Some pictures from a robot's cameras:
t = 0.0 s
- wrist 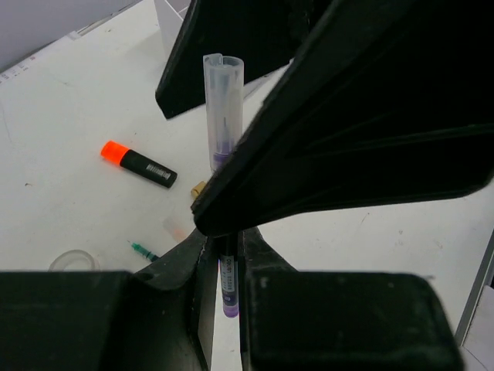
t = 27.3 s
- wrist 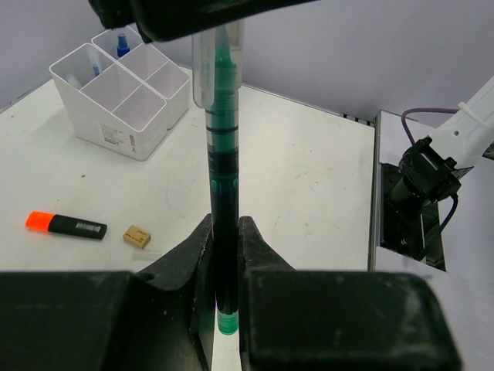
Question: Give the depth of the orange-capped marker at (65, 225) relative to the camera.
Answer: Approx. 0.424 metres.

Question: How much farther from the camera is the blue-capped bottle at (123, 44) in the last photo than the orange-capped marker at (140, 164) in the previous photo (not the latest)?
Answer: 0.150 metres.

